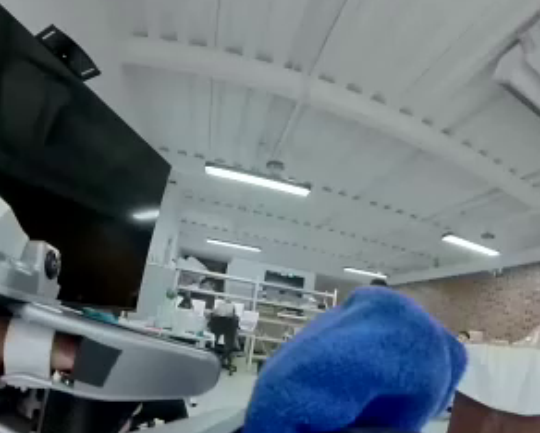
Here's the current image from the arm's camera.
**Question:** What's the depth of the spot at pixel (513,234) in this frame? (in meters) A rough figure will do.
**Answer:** 3.6 meters

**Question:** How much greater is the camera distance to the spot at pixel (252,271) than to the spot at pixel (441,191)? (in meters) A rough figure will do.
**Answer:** 2.0 meters

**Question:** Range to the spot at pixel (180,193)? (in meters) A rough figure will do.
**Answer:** 4.8 meters

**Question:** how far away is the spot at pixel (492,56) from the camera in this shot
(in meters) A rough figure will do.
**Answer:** 1.5 meters

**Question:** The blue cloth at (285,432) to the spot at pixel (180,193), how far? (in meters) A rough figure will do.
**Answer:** 5.0 meters

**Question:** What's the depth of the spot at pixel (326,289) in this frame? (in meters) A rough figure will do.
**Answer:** 5.3 meters

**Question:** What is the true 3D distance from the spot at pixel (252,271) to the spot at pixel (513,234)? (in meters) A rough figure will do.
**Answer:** 4.6 meters

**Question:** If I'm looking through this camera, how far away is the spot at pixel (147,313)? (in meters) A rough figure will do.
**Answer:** 3.1 meters

